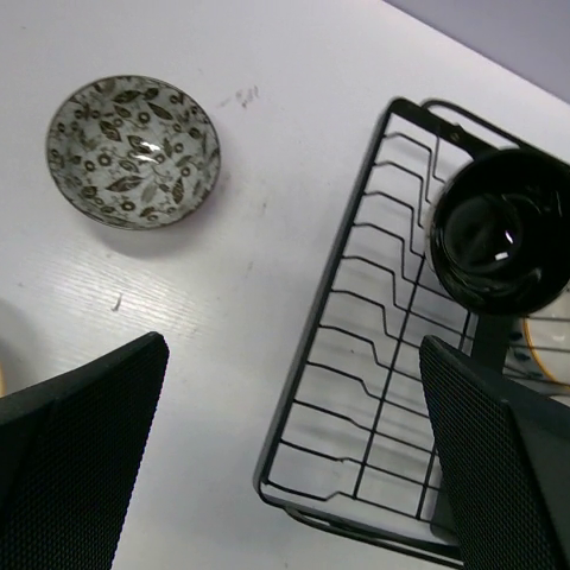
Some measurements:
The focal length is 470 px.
Query: Work out how far the gripper fingertips are from the grey flowery bowl at (133, 147).
A: 6.0cm B: 13.3cm C: 64.2cm D: 29.2cm
Result: D
Query: How far off is the rack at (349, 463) from the hand's fingertips?
A: 44.6cm B: 72.0cm C: 116.4cm D: 27.6cm
Result: D
Query: The pale white bowl at (555, 331) left of the gripper?
A: No B: Yes
Result: A
Query: Measured only along the gripper's pointing direction, how far away from the fingertips is the pale white bowl at (555, 331)?
A: 36.1cm B: 22.0cm C: 13.5cm D: 8.2cm
Result: C
Query: sideways move needed to align with the black bowl at (510, 219)?
A: 14.9cm to the left B: 14.9cm to the right
Result: B
Query: How much farther forward along the tool axis is the black bowl at (510, 219) than the fingertips?
A: 10.4cm B: 17.3cm
Result: B
